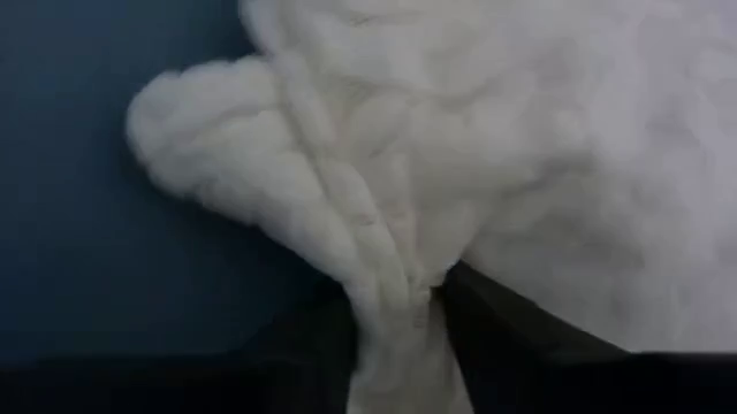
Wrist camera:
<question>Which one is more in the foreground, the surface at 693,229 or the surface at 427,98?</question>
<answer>Looking at the surface at 693,229 and the surface at 427,98, what sits nearer the lens is the surface at 427,98.</answer>
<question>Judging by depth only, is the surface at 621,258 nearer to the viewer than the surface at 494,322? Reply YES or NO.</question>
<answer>NO</answer>
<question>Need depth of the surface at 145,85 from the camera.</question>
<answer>In camera coordinates, the surface at 145,85 has a depth of 8.6 centimetres.</answer>
